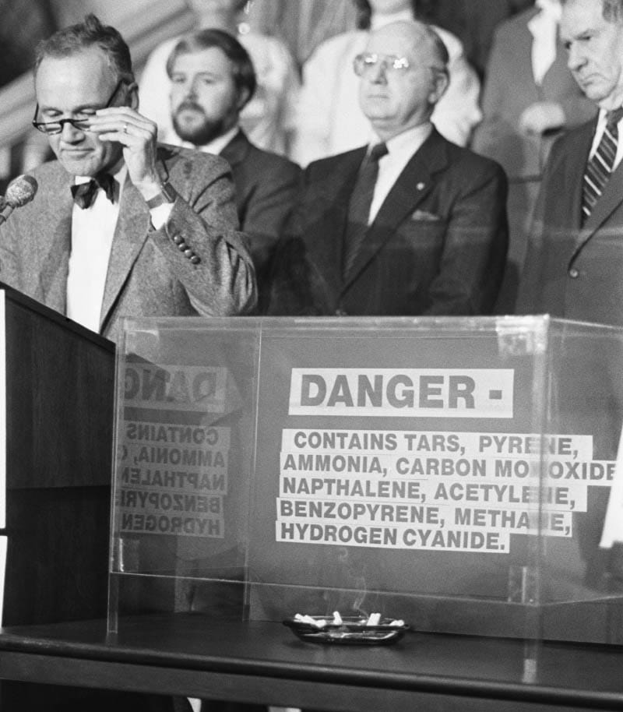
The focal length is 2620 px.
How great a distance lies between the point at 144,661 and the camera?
3.35 meters

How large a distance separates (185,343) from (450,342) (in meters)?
0.49

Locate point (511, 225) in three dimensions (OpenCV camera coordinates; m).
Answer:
(0.58, -0.38, 7.62)

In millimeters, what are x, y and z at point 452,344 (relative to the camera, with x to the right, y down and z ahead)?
(187, -15, 3472)

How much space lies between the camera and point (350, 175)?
7.98 metres

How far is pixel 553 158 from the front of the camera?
7.31 metres

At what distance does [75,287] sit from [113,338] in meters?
0.32

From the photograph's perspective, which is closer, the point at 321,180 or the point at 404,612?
the point at 404,612

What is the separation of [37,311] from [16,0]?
17.4ft

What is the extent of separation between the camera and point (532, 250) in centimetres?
730

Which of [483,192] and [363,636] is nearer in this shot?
[363,636]

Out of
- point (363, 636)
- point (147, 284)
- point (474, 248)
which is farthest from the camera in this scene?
point (474, 248)

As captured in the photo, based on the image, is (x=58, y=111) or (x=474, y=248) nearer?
(x=58, y=111)

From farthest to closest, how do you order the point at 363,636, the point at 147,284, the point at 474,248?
the point at 474,248, the point at 147,284, the point at 363,636

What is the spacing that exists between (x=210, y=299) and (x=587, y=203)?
2449 mm

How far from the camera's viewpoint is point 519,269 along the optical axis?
753cm

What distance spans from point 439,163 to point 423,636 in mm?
4172

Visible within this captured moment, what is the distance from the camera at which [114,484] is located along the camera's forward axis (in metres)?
3.85

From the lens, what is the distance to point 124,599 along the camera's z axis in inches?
150

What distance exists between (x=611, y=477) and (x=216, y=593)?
0.64m

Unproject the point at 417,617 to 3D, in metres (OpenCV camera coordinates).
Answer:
(0.14, 0.35, 3.52)

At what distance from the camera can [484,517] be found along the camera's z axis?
11.1ft

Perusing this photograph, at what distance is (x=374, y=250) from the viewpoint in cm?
767
